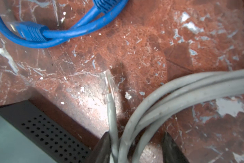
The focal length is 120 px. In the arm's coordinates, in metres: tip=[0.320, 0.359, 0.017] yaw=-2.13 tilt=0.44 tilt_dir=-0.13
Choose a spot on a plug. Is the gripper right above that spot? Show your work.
Plug: at (107, 81)
Spot straight below the gripper: (133, 136)
Error right in the picture ≈ -0.025 m
Error up in the picture ≈ 0.041 m
Picture right, in the arm's axes = (cos(yaw), sin(yaw)) = (cos(-2.13), sin(-2.13)) = (-0.531, -0.848)
Picture up, in the arm's axes = (-sin(yaw), cos(yaw)) = (0.848, -0.531)
Move = error right × picture right + error up × picture up = -0.025 × (-0.531, -0.848) + 0.041 × (0.848, -0.531) = (0.048, -0.001) m
New position = tip + move = (0.320, 0.359) + (0.048, -0.001) = (0.368, 0.358) m
Length of the move = √(0.048² + (-0.001)²) = 0.048 m
Lined up (within 0.02 m)? 0.048 ≥ 0.02, so no
